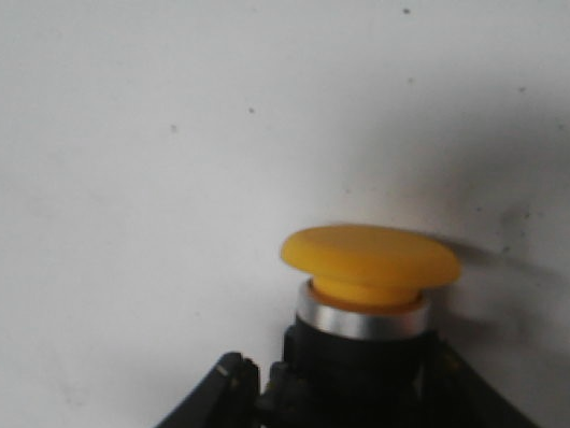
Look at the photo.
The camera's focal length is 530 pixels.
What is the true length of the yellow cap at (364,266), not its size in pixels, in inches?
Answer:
Approximately 1.4 inches.
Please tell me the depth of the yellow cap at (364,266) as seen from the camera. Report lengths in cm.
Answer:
I'd estimate 9.9 centimeters.
